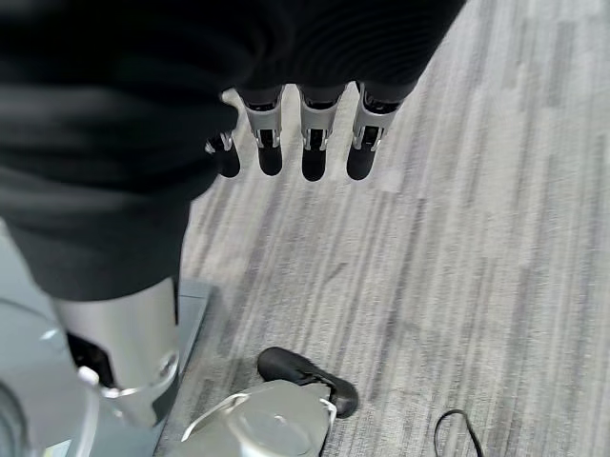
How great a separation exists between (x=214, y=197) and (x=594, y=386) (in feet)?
2.320

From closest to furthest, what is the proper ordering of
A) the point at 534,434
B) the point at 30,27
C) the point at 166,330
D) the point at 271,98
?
the point at 30,27 → the point at 166,330 → the point at 271,98 → the point at 534,434

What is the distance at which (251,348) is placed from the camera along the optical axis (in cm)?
52.4

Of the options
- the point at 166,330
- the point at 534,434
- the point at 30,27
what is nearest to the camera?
the point at 30,27

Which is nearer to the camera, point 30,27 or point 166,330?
point 30,27

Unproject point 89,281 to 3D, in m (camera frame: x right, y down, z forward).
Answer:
(-0.033, 0.006, 0.050)

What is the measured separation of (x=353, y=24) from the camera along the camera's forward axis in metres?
0.061

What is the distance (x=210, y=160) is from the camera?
0.062 meters

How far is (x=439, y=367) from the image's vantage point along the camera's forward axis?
49.1 cm

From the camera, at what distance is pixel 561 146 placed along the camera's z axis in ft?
1.743

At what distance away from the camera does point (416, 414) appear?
48.3 cm

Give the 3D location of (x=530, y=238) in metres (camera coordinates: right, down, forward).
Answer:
(0.405, -0.007, 0.508)

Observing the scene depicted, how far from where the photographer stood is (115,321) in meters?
0.056

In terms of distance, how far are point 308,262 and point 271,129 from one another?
1.379ft

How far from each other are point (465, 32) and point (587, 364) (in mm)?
649

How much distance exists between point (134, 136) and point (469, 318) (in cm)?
57.2

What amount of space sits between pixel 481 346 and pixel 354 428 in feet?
0.807

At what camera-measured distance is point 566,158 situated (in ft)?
1.723

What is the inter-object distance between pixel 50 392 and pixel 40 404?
12mm

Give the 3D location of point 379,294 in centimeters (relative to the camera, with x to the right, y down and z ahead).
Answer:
(15.9, 9.2, 53.2)

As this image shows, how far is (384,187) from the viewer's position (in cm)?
57.7

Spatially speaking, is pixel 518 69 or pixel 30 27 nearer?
pixel 30 27

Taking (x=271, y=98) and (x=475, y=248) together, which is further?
(x=475, y=248)
